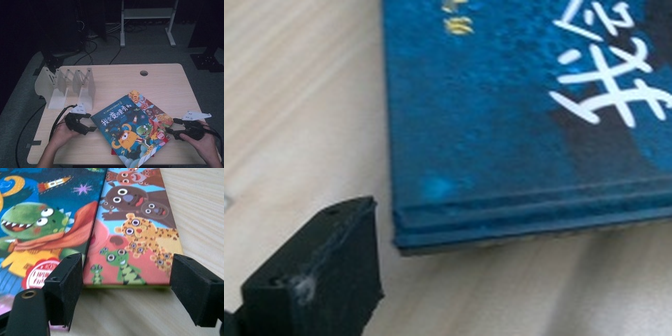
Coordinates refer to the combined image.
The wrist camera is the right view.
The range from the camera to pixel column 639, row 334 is 13.0 cm.
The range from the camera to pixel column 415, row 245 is 8.8 cm.
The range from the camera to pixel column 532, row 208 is 10.3 cm.
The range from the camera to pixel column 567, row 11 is 14.1 cm.
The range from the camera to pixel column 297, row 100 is 17.4 cm.
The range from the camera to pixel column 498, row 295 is 13.7 cm.
